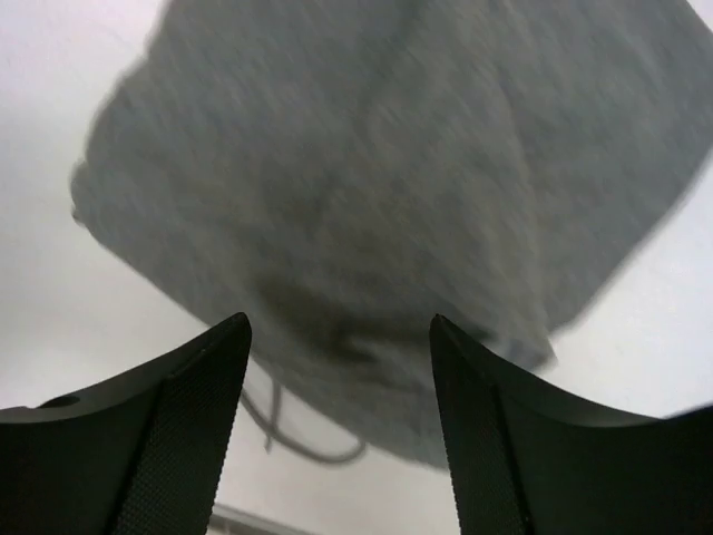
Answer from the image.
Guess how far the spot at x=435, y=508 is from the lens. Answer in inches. 13.0 inches
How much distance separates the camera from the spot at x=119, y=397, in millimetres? 78 millimetres
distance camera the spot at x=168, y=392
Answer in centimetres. 8.6 centimetres
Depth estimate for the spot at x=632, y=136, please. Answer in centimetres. 20.2 centimetres
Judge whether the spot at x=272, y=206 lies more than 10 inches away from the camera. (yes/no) no
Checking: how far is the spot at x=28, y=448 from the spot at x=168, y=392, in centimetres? 3.7 centimetres
